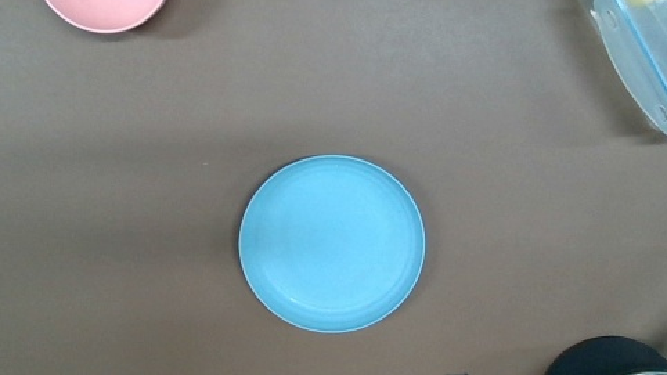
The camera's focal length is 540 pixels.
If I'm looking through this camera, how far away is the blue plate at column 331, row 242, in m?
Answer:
0.602 meters
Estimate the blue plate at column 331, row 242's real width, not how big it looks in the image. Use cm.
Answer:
20.3 centimeters
